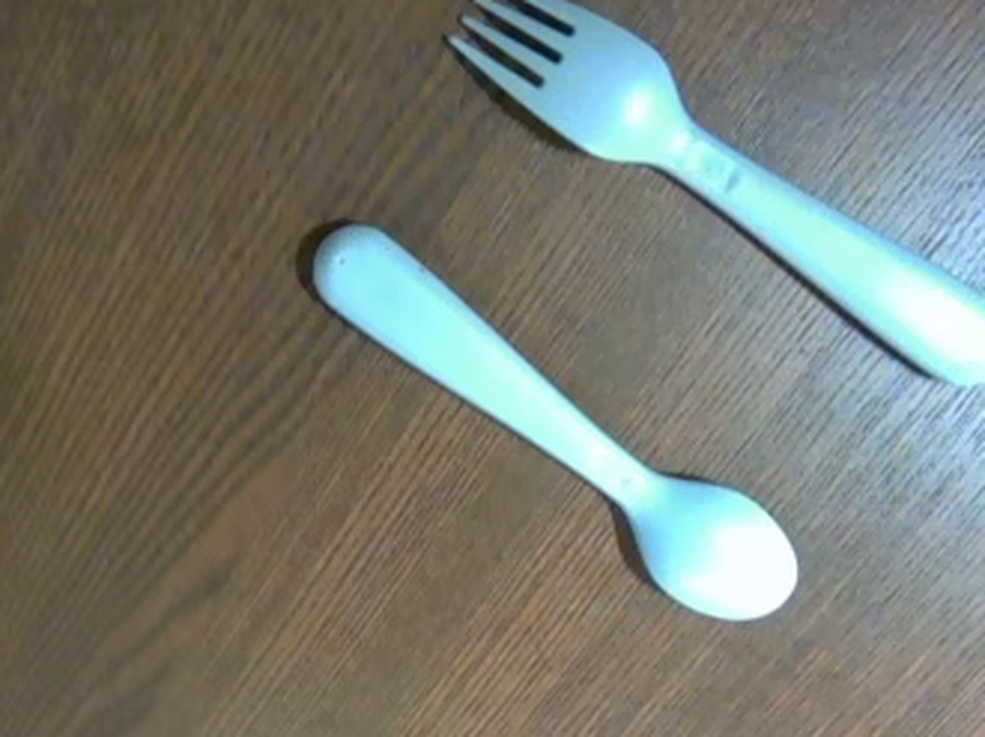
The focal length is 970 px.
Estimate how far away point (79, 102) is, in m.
0.23
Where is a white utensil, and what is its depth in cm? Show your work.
Pixel: (714, 547)
Endpoints: (313, 260), (782, 599)
Size in the image = sqrt((782 - 313)^2 + (599 - 260)^2) = 579 px
True size ≈ 15.6 cm
Distance from the camera = focal length * true size / size in the image = 970 * 15.6 / 579 = 26.1 cm
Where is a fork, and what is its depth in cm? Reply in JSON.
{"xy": [589, 79], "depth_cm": 21.7}
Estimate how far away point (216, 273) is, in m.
0.24
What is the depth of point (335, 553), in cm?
27.0
